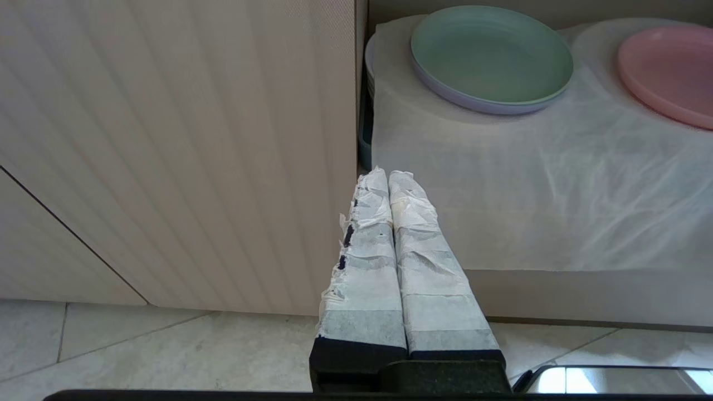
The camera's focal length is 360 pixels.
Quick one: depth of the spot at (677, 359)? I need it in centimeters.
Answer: 69.2 cm
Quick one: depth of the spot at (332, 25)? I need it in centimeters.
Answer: 25.4 cm
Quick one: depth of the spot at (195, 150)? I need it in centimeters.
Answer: 35.4 cm
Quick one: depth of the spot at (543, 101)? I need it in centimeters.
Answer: 38.8 cm
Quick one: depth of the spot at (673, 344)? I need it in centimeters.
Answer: 70.7 cm
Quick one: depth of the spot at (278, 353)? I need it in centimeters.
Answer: 70.3 cm
